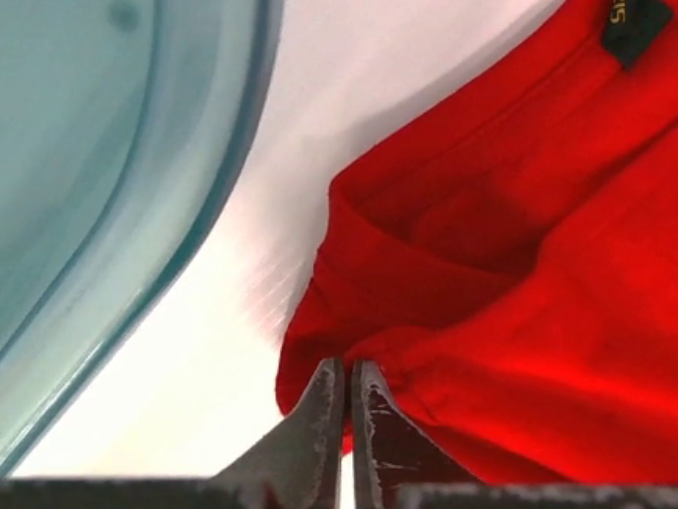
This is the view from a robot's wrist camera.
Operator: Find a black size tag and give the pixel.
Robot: (633, 16)
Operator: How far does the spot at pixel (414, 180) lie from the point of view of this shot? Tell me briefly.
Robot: The spot at pixel (414, 180) sits 16.8 cm from the camera.
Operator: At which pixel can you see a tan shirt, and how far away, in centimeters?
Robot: The camera can't see the tan shirt from here.
